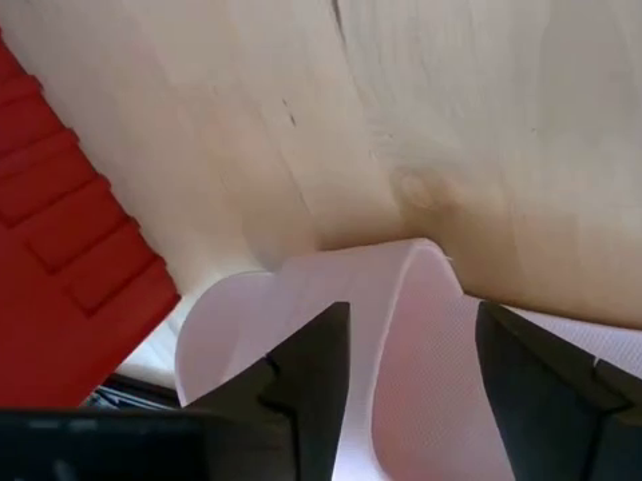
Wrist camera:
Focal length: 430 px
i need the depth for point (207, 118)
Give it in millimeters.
216 mm from the camera.
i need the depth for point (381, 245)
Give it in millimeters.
187 mm from the camera.
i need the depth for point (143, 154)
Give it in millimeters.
257 mm from the camera.
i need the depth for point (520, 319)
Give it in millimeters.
87 mm from the camera.
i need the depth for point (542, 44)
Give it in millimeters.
127 mm from the camera.
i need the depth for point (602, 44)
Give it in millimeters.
119 mm from the camera.
